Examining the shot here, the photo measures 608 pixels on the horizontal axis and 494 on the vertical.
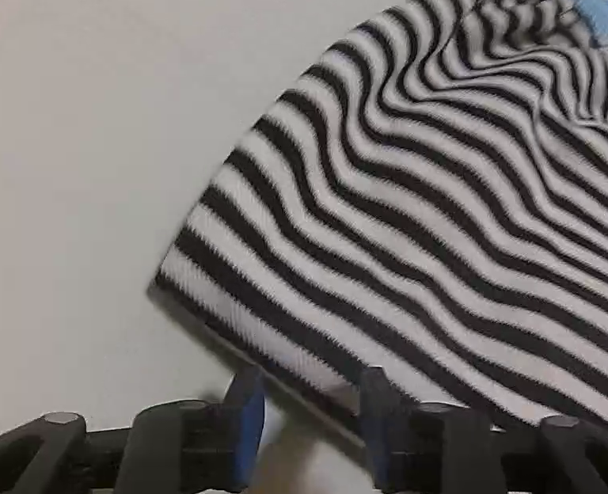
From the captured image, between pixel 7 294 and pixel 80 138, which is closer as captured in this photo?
pixel 7 294

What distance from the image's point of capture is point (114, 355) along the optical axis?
182 mm

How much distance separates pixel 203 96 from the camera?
0.758ft

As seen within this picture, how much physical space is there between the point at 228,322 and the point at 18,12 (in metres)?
0.152

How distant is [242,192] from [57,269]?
6.7cm

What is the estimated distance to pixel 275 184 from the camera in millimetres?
191

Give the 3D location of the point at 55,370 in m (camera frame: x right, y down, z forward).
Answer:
(-0.079, 0.039, 0.173)

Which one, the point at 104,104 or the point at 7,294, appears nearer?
the point at 7,294

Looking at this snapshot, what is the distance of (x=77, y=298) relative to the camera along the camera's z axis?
0.183 metres

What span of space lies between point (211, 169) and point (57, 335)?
86 millimetres

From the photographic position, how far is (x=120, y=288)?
191 millimetres

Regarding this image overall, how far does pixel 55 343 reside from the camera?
17.5 cm

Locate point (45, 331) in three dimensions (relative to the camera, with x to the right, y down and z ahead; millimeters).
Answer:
(-83, 27, 175)

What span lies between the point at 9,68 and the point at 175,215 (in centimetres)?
8.8

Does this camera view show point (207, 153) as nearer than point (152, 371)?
No

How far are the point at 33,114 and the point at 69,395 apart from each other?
0.102 meters

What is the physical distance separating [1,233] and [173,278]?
61 millimetres

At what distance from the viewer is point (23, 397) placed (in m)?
0.165

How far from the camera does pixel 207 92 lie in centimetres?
23.3

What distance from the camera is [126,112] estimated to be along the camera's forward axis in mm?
214

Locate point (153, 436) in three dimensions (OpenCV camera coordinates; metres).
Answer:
(-0.024, 0.030, 0.089)
